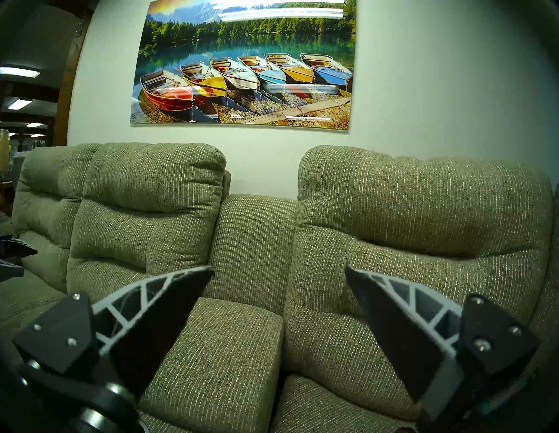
> Quick one: depth of the spot at (204, 182)? Answer in a sentence.
Looking through the camera, the spot at (204, 182) is about 71.6 centimeters away.
> how far away is the spot at (163, 64) from the spot at (327, 171)
Answer in a sentence.
The Euclidean distance from the spot at (327, 171) to the spot at (163, 64) measures 112.3 centimeters.
> Along the viewing direction, how far away is the spot at (100, 282)? Answer in a sentence.
The depth of the spot at (100, 282) is 65.5 centimeters.
